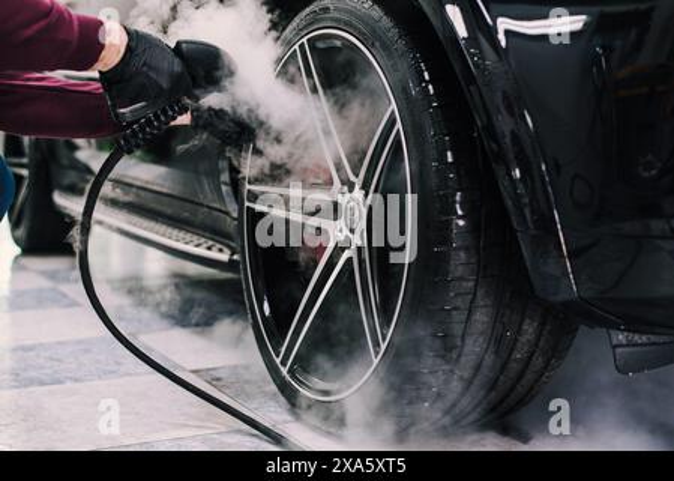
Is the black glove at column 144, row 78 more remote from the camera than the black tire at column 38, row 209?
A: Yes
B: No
B
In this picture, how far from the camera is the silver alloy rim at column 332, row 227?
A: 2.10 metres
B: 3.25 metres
A
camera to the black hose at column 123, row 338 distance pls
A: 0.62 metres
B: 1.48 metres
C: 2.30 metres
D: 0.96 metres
C
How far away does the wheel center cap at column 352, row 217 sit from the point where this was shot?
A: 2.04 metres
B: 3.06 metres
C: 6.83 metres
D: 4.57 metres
A
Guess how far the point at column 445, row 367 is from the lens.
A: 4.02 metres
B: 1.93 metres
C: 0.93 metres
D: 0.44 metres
B
